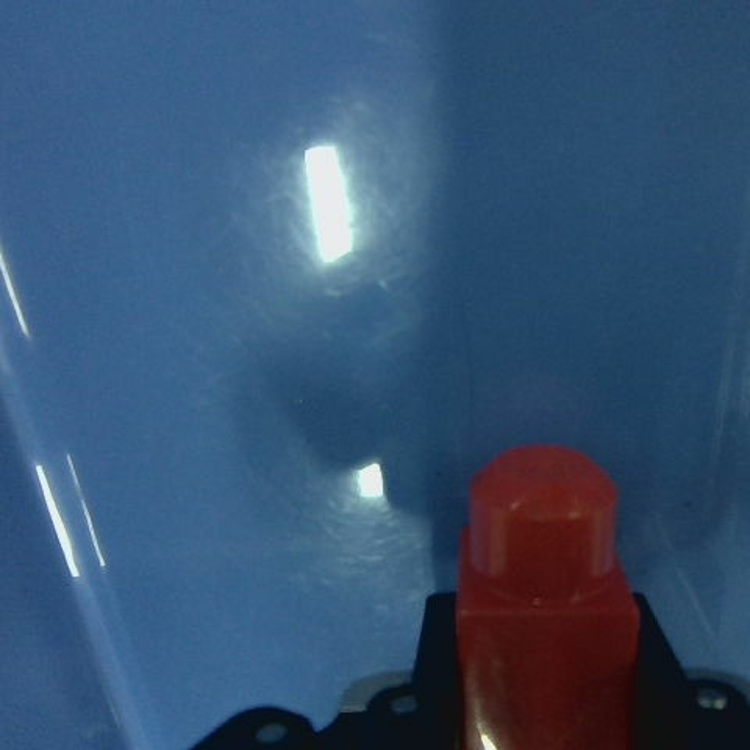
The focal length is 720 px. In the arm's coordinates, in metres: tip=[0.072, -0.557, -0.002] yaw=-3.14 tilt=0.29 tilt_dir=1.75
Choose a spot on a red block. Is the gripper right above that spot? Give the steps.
Red block: pixel (539, 582)
Spot straight below the gripper: (533, 624)
Offset right in the image ≈ -0.003 m
Offset up in the image ≈ 0.036 m
Image right, in the arm's axes = (cos(yaw), sin(yaw)) = (cos(-3.14), sin(-3.14)) = (-1.000, -0.002)
Image up, in the arm's axes = (-sin(yaw), cos(yaw)) = (0.002, -1.000)
Move = offset right × image right + offset up × image up = -0.003 × (-1.000, -0.002) + 0.036 × (0.002, -1.000) = (0.003, -0.036) m
Target = tip + move = (0.072, -0.557) + (0.003, -0.036) = (0.075, -0.593) m
Distance to move = √(0.003² + (-0.036)²) = 0.036 m
Lined up (within 0.02 m)? 0.036 ≥ 0.02, so no
